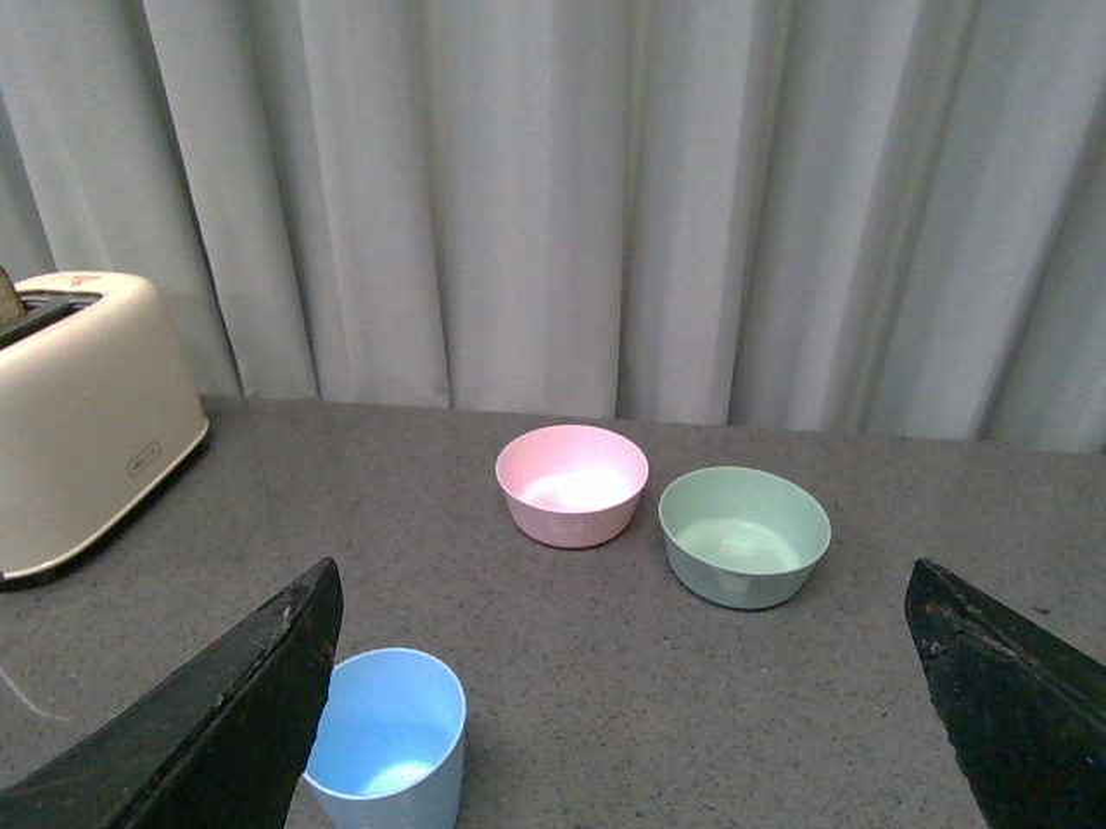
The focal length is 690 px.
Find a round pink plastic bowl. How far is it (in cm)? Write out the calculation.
Location: (571, 479)
Endpoints: (502, 487), (641, 487)
Span in the image = 641 - 502 = 139 px
True span: about 11.1 cm
Depth = focal length * true span / span in the image = 690 * 11.1 / 139 = 55.1 cm
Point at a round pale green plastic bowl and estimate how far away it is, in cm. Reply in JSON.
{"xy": [747, 534], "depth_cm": 52.8}
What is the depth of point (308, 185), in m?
0.617
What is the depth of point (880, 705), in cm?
40.1
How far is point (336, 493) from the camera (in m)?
0.588
